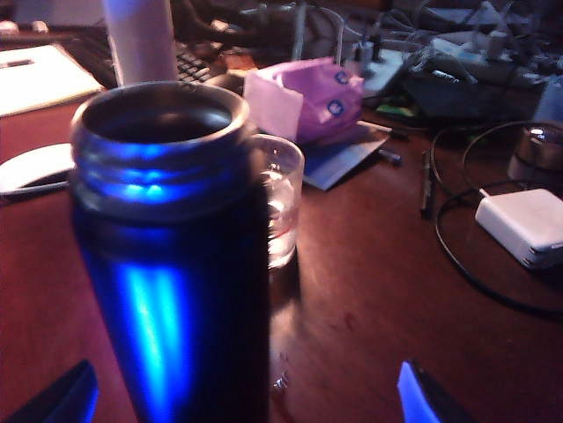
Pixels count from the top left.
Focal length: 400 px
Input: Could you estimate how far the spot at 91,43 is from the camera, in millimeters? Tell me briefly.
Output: Roughly 791 millimetres.
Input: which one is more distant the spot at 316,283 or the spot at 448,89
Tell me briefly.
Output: I think the spot at 448,89.
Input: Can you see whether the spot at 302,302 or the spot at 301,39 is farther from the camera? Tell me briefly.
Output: The spot at 301,39 is deeper.
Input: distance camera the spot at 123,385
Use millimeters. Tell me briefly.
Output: About 254 millimetres.
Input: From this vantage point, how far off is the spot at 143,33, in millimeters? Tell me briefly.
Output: The spot at 143,33 sits about 425 millimetres away.
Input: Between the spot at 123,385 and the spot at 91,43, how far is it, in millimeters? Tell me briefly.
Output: Around 744 millimetres.
